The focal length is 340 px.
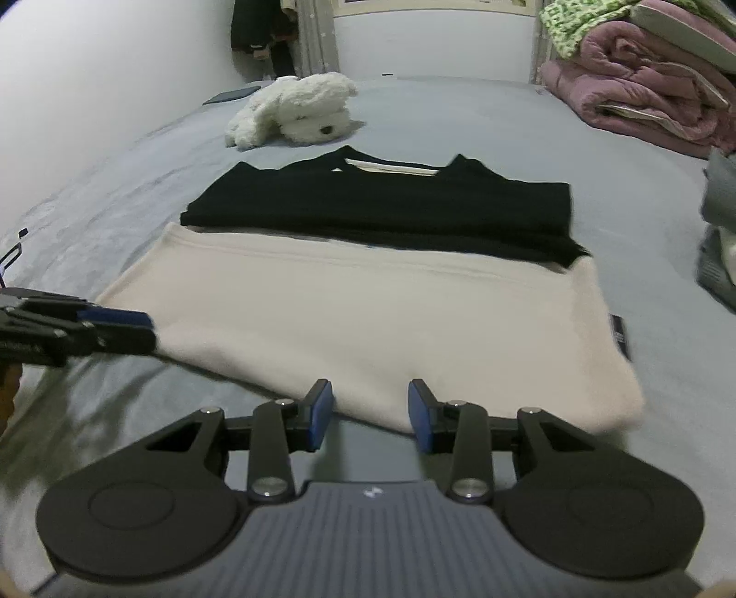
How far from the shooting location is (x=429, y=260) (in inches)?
9.73

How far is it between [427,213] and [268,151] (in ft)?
1.197

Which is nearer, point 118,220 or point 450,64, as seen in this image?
point 118,220

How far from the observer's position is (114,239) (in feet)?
1.151

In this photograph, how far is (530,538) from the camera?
0.137ft

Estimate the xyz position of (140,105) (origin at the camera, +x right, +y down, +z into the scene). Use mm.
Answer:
(-1355, -1178, 1404)

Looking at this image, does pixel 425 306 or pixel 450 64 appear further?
pixel 450 64

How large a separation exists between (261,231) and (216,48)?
8.124ft

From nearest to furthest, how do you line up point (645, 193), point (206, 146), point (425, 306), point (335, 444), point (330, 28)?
point (335, 444), point (425, 306), point (645, 193), point (206, 146), point (330, 28)

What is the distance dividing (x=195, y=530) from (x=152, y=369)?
0.195 meters

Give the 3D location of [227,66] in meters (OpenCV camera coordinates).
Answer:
(-1.053, -1.762, 1.903)

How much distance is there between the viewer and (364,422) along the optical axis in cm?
16.4

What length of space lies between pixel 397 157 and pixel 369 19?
2.372m

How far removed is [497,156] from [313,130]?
11.47 inches

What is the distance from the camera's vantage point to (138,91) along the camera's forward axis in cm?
135.2

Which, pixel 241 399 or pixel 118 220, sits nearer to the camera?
pixel 241 399

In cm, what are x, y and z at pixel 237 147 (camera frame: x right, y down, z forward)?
(-24.9, -29.5, 55.5)

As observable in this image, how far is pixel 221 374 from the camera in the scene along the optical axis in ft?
0.627

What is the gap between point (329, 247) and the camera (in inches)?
10.76

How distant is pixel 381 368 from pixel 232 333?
0.318 feet

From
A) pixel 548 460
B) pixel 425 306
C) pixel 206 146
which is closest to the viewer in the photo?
pixel 548 460

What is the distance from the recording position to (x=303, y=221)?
28.9 cm

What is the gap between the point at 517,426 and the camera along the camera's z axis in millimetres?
86
